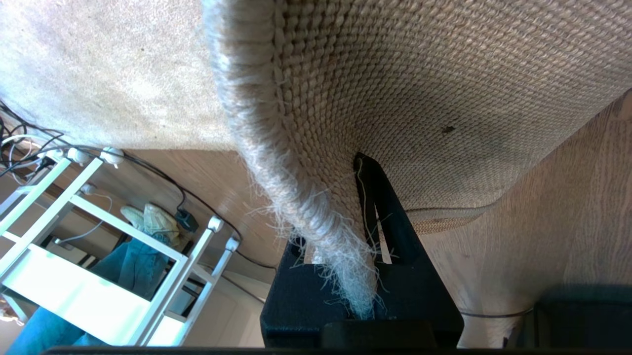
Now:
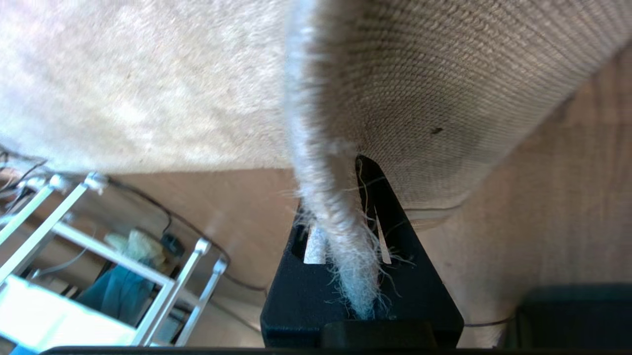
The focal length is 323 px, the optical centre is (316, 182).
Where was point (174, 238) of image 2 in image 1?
[188, 214]
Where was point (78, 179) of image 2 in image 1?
[94, 152]
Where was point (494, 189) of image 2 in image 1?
[525, 182]
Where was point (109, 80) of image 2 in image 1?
[122, 53]
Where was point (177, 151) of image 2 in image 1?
[191, 129]
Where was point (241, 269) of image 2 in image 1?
[253, 247]
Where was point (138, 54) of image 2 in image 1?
[151, 26]
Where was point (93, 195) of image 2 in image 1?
[109, 169]
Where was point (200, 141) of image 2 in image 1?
[214, 120]
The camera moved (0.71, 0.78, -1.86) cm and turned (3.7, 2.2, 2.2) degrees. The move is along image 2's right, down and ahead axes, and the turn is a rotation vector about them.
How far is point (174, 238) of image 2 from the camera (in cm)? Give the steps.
Match in image 1: (188, 214)
Lens distortion: small
Without the rotation = (188, 214) rotated by (-3.7, -2.2, -2.2) degrees = (174, 241)
Shift in y = 241 - 238 = 3 px, too small to triangulate
Estimated depth: about 110.9 cm
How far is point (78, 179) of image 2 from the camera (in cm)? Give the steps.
Match in image 1: (94, 152)
Lens distortion: small
Without the rotation = (94, 152) rotated by (-3.7, -2.2, -2.2) degrees = (75, 181)
Shift in x = 75 - 78 = -3 px, too small to triangulate
Estimated depth: about 92.7 cm
